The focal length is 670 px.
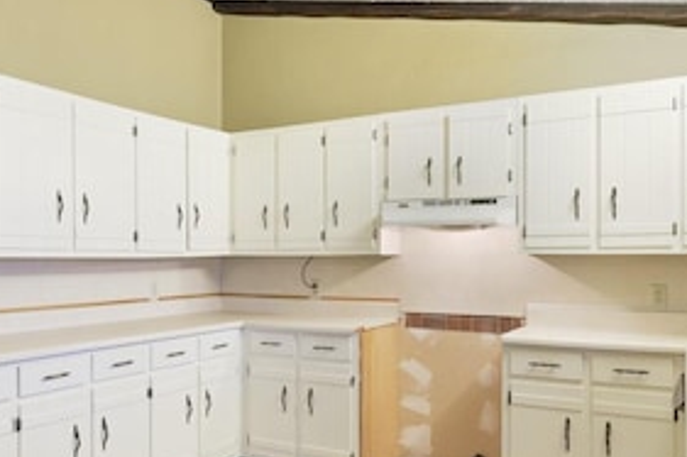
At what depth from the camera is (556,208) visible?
12.3 feet

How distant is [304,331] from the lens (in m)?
4.02

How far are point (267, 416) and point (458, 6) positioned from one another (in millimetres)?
2786

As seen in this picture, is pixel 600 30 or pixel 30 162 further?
pixel 600 30

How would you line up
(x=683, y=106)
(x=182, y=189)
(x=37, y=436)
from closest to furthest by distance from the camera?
(x=37, y=436), (x=683, y=106), (x=182, y=189)

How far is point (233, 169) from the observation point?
471cm

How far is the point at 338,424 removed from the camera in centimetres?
393

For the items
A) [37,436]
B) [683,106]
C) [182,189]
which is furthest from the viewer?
[182,189]

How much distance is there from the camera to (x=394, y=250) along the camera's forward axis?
14.4 ft

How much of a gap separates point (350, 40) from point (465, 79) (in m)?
0.88

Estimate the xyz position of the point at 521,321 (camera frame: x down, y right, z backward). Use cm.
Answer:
(56, 104, -411)

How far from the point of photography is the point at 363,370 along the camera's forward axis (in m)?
3.96

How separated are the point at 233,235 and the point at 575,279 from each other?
2202 mm

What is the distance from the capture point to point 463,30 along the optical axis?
14.4ft

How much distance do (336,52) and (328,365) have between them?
7.18ft

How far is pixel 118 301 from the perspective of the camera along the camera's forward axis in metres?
4.13

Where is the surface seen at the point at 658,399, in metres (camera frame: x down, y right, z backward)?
(0.79, 1.42, -3.21)

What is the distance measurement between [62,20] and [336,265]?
2.30m

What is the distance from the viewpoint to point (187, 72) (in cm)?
488

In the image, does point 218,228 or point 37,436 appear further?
point 218,228

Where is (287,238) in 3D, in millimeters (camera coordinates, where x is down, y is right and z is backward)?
(75, -393, -4480)

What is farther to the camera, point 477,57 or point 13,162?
point 477,57

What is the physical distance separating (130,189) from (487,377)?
2418 millimetres
